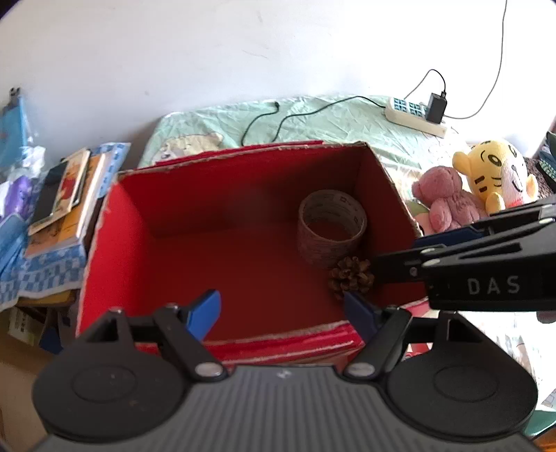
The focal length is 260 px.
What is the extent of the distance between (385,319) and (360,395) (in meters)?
0.055

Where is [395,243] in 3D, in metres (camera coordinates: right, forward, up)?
(0.110, 0.246, -0.012)

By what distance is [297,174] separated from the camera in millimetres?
301

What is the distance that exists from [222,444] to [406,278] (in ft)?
0.391

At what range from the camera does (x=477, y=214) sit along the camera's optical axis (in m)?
0.255

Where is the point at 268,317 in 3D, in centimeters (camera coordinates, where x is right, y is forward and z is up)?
(-2.2, 29.2, -10.0)

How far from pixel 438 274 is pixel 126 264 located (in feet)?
0.963

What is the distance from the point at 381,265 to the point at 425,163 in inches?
16.88

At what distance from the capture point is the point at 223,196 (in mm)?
311

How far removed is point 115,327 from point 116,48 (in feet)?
2.195

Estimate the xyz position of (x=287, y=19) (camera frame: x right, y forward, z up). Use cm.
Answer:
(0.2, 44.4, 48.4)

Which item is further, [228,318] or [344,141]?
[344,141]

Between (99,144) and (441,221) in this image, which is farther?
(99,144)

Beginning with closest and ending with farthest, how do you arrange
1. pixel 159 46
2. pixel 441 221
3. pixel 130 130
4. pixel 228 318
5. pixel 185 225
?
pixel 441 221 < pixel 228 318 < pixel 185 225 < pixel 159 46 < pixel 130 130

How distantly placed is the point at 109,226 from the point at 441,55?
0.862 metres

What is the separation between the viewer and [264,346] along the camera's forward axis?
15.9 cm

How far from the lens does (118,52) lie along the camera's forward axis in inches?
16.16

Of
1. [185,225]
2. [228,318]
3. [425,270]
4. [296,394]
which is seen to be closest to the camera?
[296,394]

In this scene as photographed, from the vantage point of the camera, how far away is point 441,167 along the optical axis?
0.286m

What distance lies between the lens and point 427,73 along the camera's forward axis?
0.571 m

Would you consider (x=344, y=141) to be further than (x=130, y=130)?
No

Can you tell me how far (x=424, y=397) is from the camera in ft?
0.148

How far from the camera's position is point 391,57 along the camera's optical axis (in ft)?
1.765
